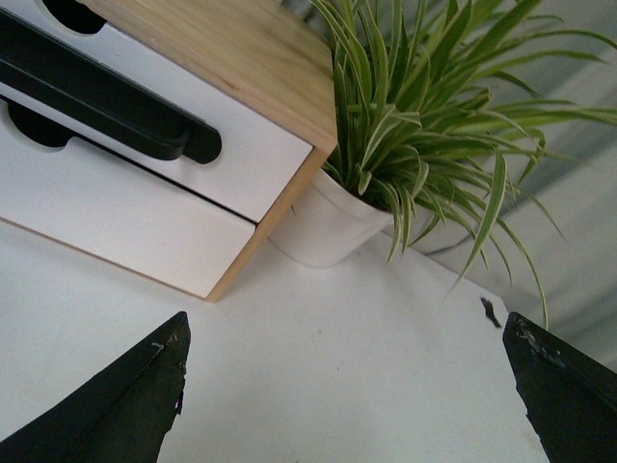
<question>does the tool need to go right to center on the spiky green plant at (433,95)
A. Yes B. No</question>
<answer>A.</answer>
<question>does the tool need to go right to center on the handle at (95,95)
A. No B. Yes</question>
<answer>A.</answer>
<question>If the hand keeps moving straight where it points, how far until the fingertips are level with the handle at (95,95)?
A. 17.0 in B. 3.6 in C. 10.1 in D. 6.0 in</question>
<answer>D.</answer>
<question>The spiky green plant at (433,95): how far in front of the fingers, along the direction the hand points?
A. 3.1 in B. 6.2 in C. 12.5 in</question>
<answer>C.</answer>
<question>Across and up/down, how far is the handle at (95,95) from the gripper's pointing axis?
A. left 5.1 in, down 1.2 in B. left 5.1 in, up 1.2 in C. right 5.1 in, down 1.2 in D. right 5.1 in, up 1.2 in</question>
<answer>B.</answer>
